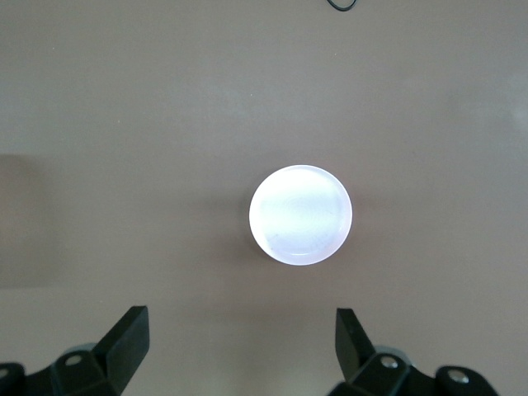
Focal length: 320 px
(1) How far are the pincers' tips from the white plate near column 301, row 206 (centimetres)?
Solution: 43.4 cm.
